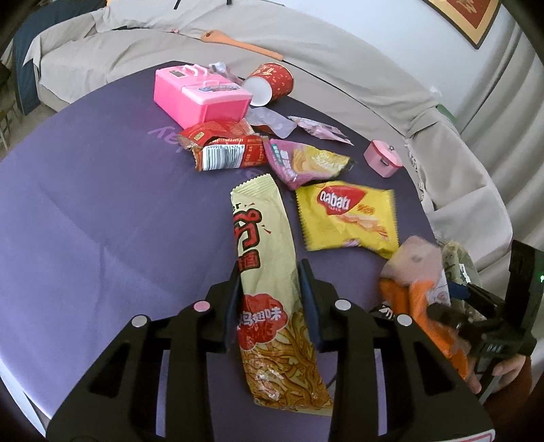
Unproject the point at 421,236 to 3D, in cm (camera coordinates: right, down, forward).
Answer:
(23.1, 2.9, 25.5)

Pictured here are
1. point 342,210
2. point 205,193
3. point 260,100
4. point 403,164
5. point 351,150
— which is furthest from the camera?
point 403,164

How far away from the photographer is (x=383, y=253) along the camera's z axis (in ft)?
0.611

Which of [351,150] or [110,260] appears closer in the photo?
[110,260]

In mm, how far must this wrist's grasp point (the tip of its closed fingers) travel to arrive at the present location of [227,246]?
32

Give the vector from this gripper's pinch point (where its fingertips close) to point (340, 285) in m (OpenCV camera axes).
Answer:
(0.057, 0.019, 0.022)

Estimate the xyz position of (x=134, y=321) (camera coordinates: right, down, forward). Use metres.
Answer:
(-0.052, 0.040, 0.061)

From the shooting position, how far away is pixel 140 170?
14.6 cm

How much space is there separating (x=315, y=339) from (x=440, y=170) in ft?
2.268

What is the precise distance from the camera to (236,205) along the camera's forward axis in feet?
0.418

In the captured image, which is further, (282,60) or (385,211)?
(282,60)

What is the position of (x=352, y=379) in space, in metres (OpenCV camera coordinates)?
(0.023, 0.045, 0.041)

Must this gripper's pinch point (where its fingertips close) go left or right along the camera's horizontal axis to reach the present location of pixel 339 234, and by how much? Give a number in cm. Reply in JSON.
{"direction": "right", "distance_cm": 5.9}

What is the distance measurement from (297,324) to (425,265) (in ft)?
0.396

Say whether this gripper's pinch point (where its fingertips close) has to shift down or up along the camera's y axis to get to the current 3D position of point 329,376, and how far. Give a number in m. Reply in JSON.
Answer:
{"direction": "down", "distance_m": 0.071}

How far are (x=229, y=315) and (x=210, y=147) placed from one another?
12.8 centimetres

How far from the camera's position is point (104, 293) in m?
0.086

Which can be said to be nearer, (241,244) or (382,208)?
(241,244)

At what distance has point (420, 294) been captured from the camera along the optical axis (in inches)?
4.69

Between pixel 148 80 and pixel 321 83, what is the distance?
625 mm

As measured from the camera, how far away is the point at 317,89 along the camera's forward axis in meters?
0.581

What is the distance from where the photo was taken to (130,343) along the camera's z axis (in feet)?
0.164

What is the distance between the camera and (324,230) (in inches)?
6.47

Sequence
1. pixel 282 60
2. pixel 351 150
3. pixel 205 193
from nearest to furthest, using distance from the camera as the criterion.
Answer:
1. pixel 205 193
2. pixel 351 150
3. pixel 282 60

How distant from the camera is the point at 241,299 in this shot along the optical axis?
0.096m

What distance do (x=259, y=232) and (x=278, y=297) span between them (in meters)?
0.037
